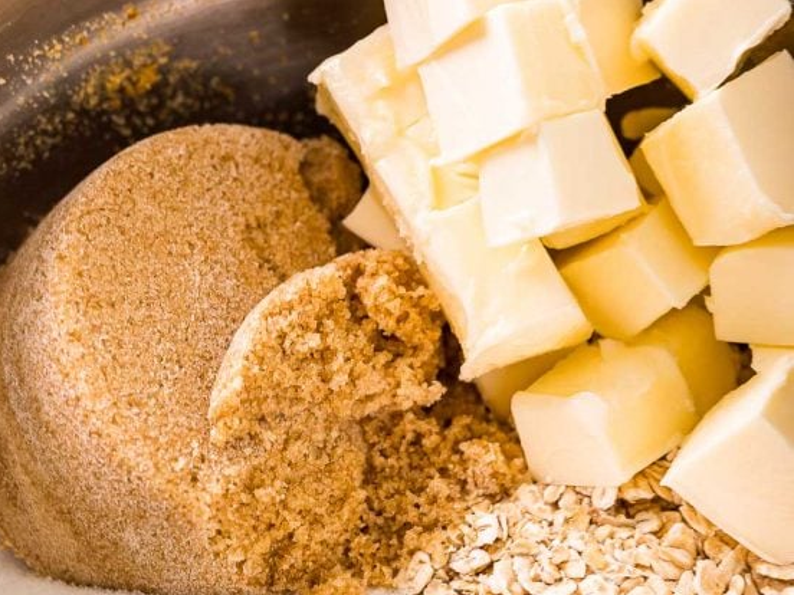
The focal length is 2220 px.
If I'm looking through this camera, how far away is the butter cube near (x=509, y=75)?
36.5 cm
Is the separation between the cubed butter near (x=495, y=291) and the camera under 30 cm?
no
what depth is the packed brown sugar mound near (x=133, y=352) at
37.7 cm
